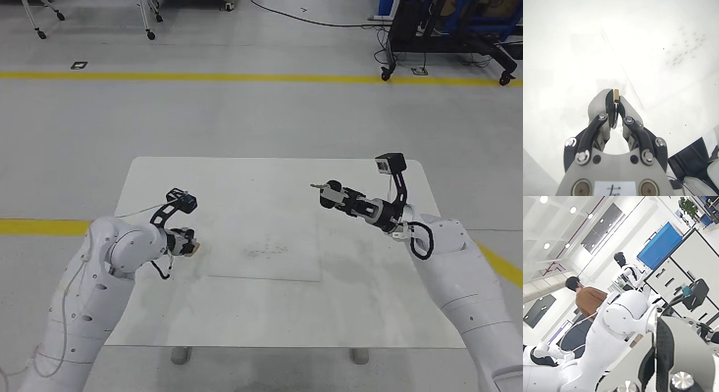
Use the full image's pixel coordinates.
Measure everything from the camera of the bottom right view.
Prompt: What's the 3D distance the point at (619,198) to the point at (594,268)? Give it in centimetres. Tell me briefly.
Response: Somewhere around 217 cm.

Prompt: If you measured straight from the point at (674,203) to the point at (577,209) with a ruler, what would you get? Give it in centimetres. Tell me briefly.
Response: ~280 cm

Prompt: The point at (704,333) vs the point at (577,209): is the first one nearer the camera?
Response: Yes

Prompt: At what distance from the camera does the point at (659,234) appear? Give it in centimetres. Tell me briefly.
Response: 252 cm or so.

Prompt: If I'm looking through this camera, how far away is the point at (674,203)? Give it in centimetres. Tell me briefly.
Response: About 642 cm from the camera.

Prompt: What's the depth to the point at (593,252)? Give it in centimetres. Tell me briefly.
Response: 688 cm from the camera.

Prompt: i need the depth for the point at (594,268)
Give it in centimetres. Tell me briefly.
Response: Its depth is about 673 cm.

